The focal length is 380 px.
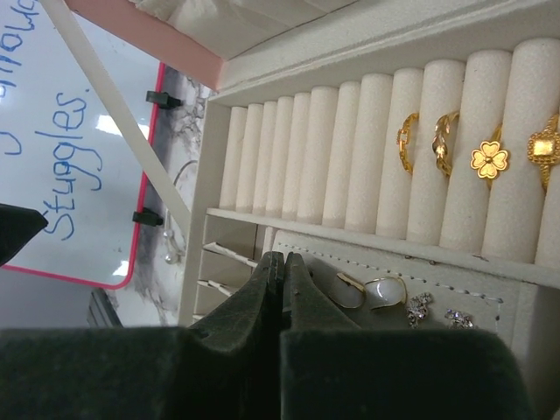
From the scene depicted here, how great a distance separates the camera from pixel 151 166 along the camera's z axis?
0.20 meters

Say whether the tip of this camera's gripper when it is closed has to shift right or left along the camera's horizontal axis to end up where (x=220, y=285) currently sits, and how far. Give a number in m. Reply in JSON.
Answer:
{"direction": "left", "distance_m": 0.034}

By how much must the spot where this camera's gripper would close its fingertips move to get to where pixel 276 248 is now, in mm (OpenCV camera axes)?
(-4, -3, 17)

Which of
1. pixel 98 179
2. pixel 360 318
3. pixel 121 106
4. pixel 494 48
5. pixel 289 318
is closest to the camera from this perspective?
pixel 289 318

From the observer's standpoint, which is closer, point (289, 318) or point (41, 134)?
point (289, 318)

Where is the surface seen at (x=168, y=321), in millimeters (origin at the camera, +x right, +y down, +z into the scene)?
(-130, 131, 450)

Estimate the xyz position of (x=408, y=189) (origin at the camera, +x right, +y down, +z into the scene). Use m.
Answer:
(0.043, -0.007, 0.126)

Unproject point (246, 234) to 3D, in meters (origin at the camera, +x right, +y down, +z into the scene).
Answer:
(-0.019, 0.014, 0.221)

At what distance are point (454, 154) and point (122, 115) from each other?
154mm

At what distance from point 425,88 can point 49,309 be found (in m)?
0.81

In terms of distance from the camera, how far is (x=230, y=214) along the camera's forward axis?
19.7 cm

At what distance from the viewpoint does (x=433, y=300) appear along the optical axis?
0.346ft

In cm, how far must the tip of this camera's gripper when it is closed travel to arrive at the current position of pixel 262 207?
4.9

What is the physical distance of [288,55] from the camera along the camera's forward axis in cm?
16.6

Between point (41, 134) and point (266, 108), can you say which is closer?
point (266, 108)

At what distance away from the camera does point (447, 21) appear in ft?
0.34

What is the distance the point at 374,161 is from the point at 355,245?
0.03 m

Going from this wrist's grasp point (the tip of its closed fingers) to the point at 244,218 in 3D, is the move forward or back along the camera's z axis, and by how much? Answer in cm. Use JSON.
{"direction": "forward", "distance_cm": 3.7}

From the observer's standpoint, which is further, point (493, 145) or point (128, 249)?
point (128, 249)

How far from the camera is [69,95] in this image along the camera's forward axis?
48.6 cm

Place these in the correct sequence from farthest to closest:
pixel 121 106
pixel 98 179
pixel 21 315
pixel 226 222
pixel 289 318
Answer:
pixel 21 315 → pixel 98 179 → pixel 226 222 → pixel 121 106 → pixel 289 318

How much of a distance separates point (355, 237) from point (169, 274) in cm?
37.1

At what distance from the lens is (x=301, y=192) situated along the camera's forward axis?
0.542 ft

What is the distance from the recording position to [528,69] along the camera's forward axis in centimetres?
9.6

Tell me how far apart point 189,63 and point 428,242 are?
160 millimetres

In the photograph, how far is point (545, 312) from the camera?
0.09 meters
